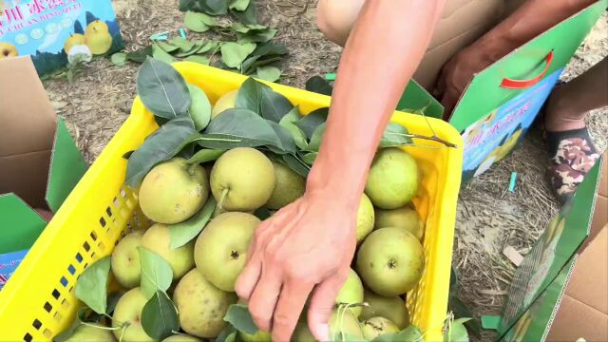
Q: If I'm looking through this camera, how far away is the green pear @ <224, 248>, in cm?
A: 89.1 cm
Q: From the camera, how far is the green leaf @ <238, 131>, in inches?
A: 38.4 in
